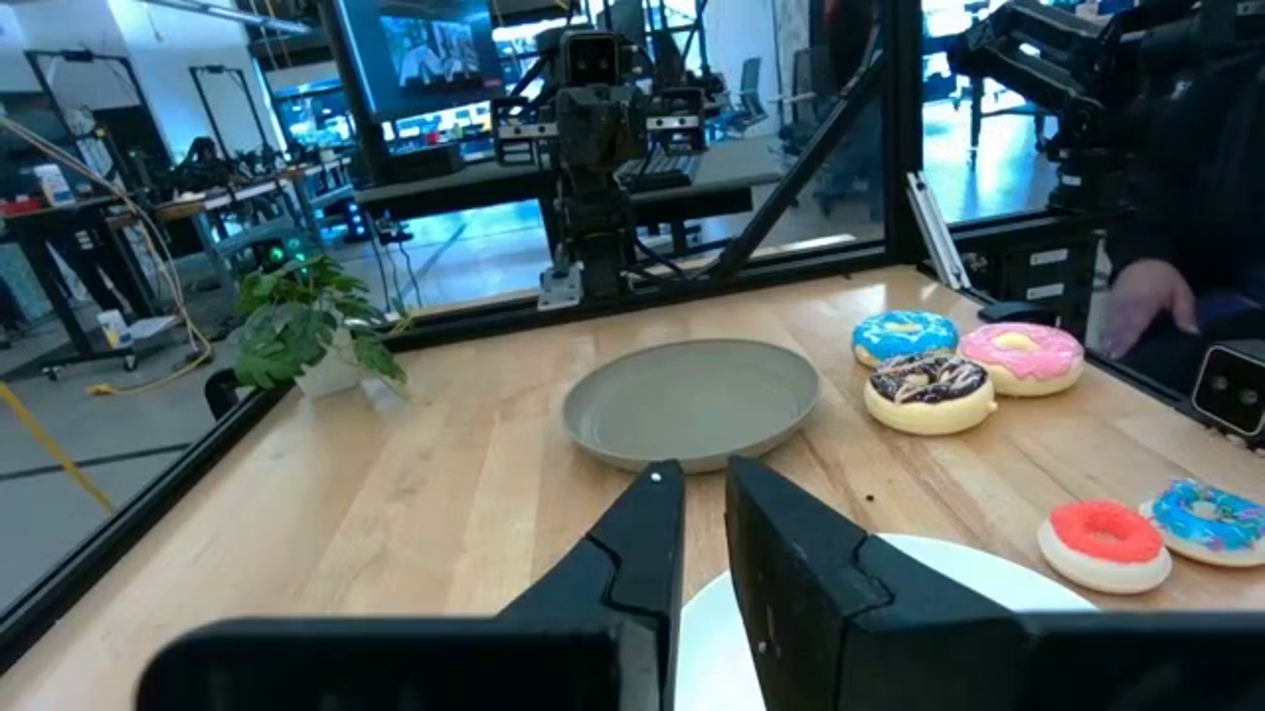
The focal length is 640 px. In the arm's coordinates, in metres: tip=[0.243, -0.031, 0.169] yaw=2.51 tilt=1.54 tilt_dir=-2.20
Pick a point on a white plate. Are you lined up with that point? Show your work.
White plate: pixel (722, 680)
Spot straight below the gripper: below the image
Error right in the image ~ 0.001 m
Error up in the image ~ 0.104 m
Image right, in the arm's axes = (cos(yaw), sin(yaw)) = (cos(2.51), sin(2.51)) = (-0.807, 0.590)
Image up, in the arm's axes = (-sin(yaw), cos(yaw)) = (-0.590, -0.807)
Move = error right * image right + error up * image up = 0.001 * (-0.807, 0.590) + 0.104 * (-0.590, -0.807) = (-0.062, -0.083) m
Target = tip + move = (0.243, -0.031) + (-0.062, -0.083) = (0.181, -0.114) m
Length of the move = sqrt((-0.062)**2 + (-0.083)**2) = 0.104 m
Lined up (within 0.02 m)? 0.104 >= 0.02, so no
